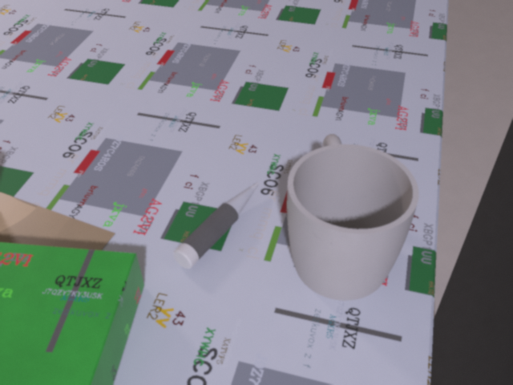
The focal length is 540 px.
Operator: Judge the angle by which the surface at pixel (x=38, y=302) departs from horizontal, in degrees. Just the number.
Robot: 0
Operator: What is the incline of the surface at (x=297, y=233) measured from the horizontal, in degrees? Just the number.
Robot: 87
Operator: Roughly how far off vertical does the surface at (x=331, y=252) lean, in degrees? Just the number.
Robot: 2
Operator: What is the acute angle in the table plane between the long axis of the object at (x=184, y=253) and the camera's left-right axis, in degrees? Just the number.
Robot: 55
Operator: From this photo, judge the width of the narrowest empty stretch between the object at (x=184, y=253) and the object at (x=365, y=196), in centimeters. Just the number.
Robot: 4.5
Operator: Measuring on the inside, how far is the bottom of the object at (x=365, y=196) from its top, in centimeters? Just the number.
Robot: 7.0
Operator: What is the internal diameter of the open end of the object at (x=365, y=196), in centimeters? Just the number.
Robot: 7.0
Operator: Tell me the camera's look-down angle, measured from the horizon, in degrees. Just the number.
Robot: 44
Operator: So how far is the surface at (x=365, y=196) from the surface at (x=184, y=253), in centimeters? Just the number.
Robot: 12.8
